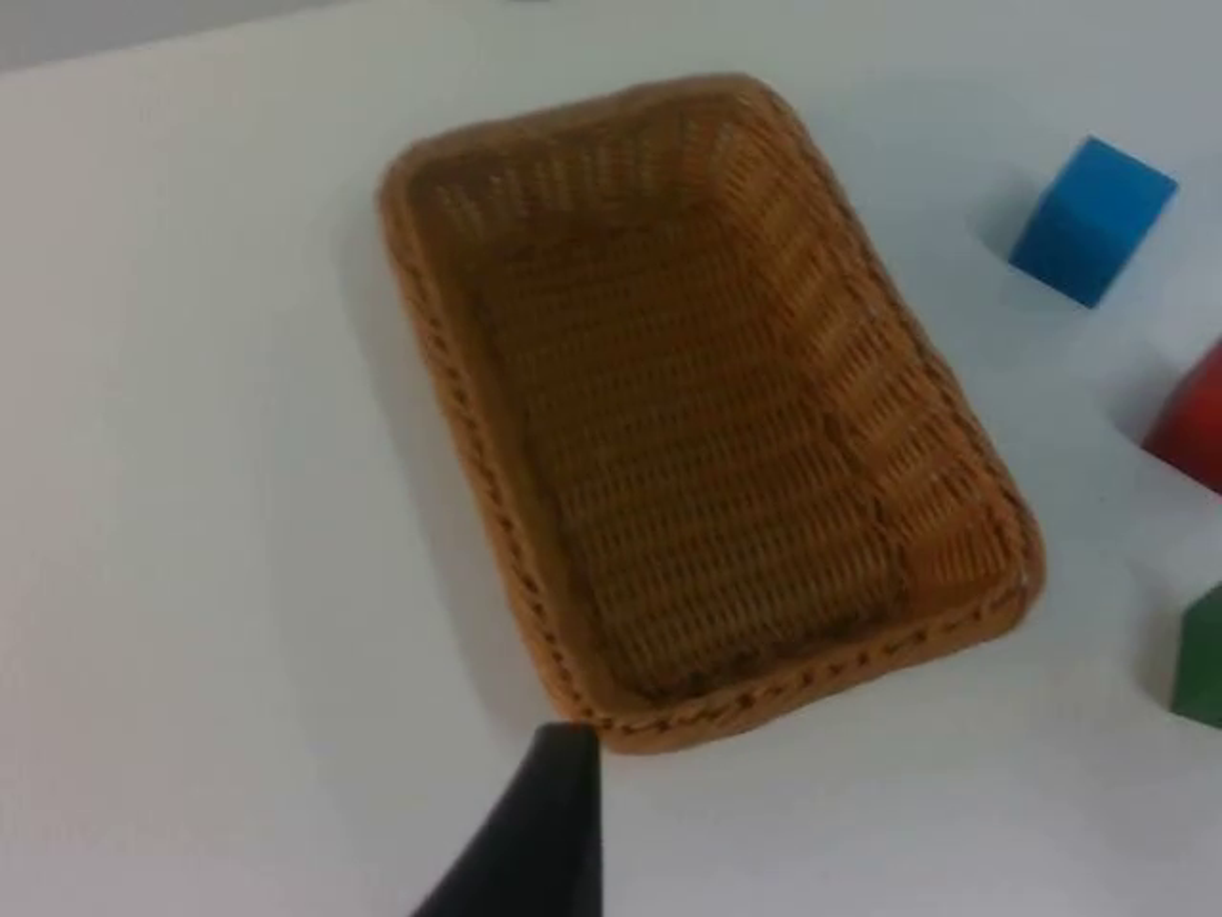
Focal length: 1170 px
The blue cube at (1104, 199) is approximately 47 mm in width.
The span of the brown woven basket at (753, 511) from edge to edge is 195 mm.
